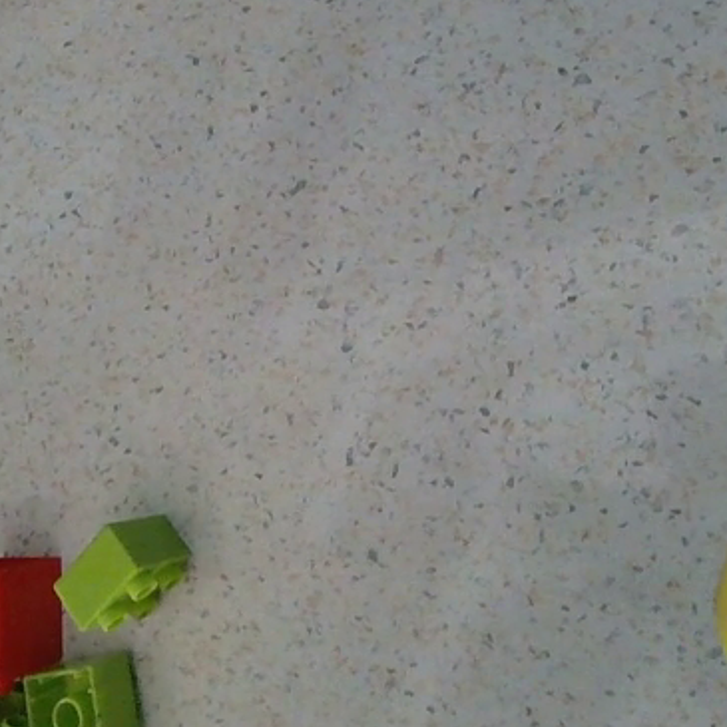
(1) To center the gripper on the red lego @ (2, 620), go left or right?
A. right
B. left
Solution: B. left
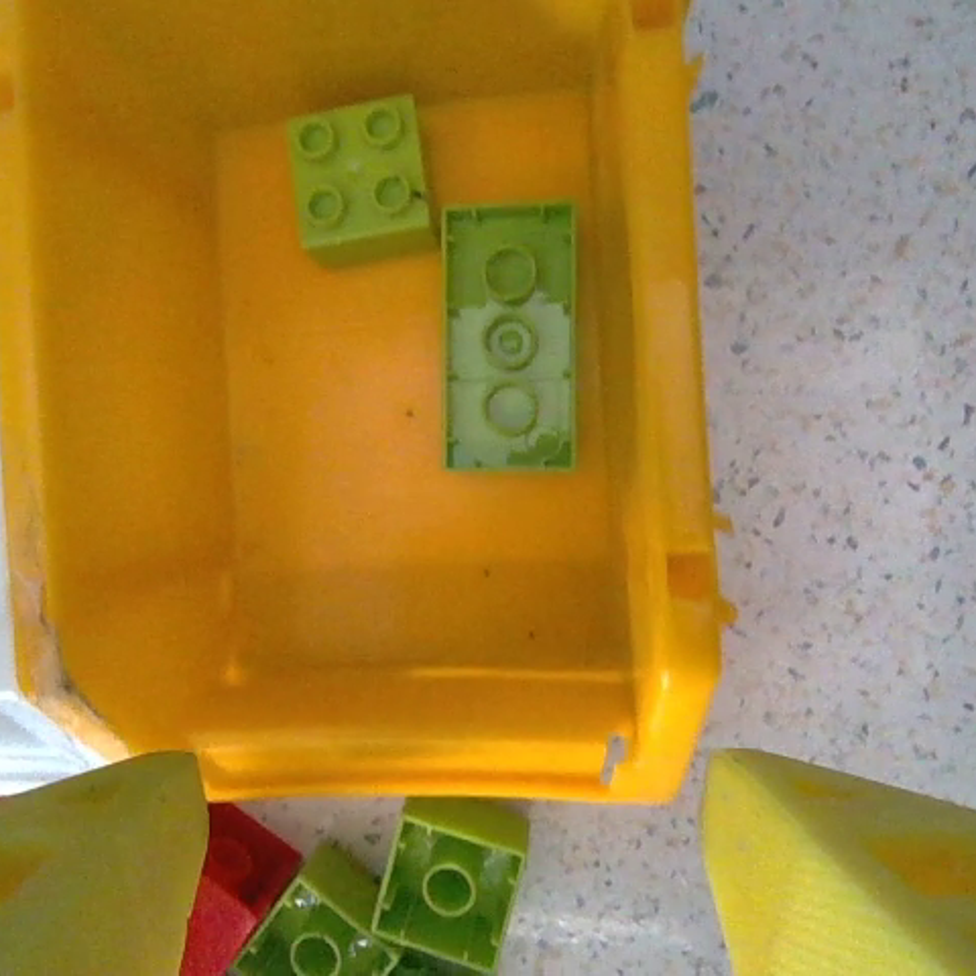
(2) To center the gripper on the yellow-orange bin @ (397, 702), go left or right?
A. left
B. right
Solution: A. left
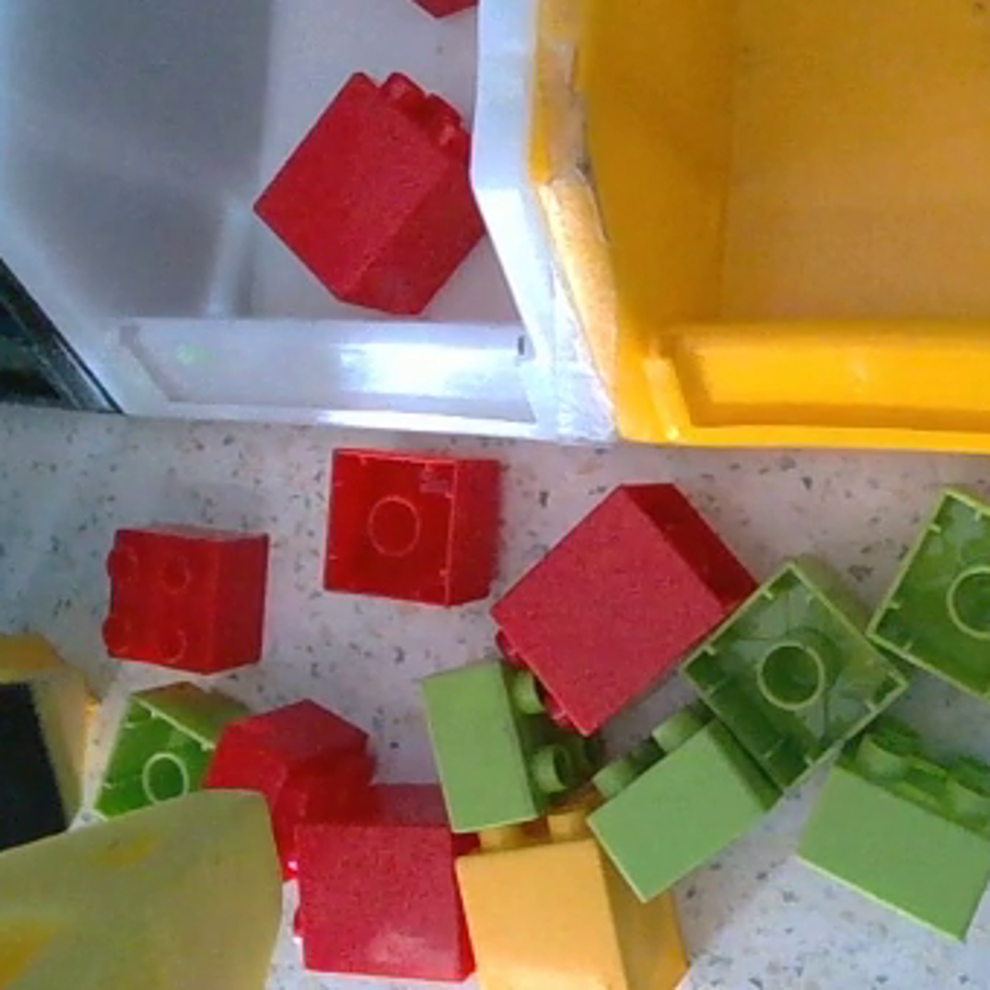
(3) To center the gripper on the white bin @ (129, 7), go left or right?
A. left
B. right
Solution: A. left
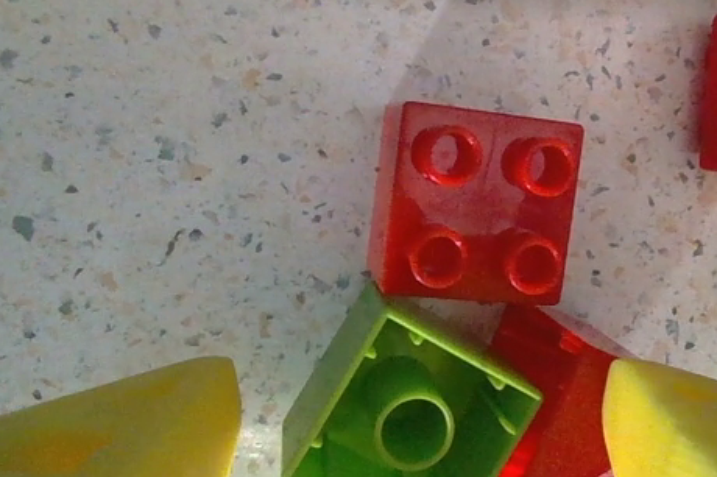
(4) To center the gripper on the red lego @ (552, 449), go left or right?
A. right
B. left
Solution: A. right
